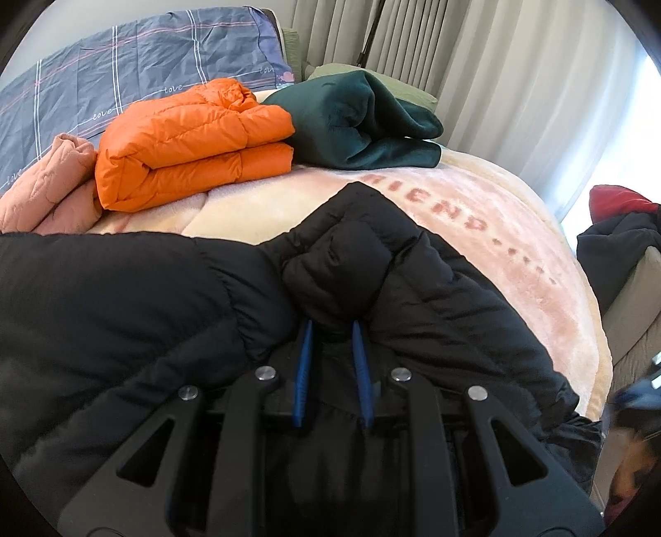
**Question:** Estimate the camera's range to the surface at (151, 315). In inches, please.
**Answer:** Somewhere near 3 in.

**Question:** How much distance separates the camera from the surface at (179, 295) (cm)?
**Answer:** 8 cm from the camera.

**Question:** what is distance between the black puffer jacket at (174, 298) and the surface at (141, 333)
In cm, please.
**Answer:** I get 2 cm.

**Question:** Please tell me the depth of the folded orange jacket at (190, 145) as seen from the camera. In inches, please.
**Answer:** About 7 in from the camera.

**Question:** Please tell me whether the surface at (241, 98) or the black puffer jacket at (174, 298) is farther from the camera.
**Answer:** It's the surface at (241, 98).

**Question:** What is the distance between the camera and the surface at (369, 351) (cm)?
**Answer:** 9 cm.

